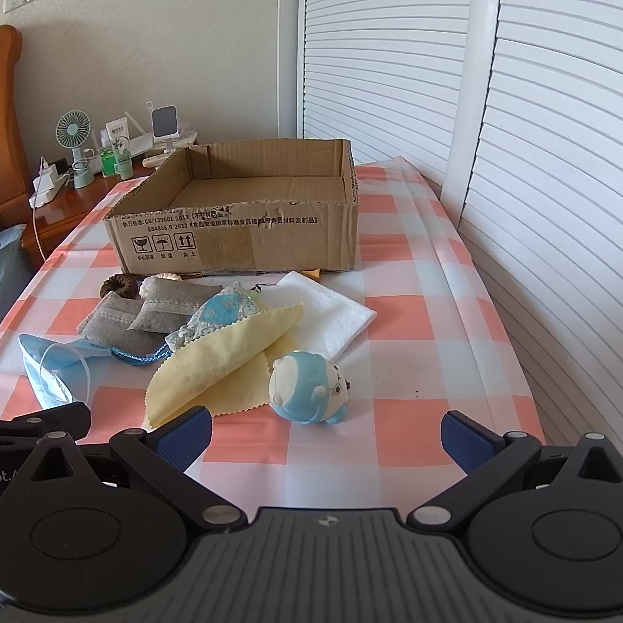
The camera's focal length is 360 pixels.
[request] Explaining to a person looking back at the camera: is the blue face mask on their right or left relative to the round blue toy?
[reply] Right
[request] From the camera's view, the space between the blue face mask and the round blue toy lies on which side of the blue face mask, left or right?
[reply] Right
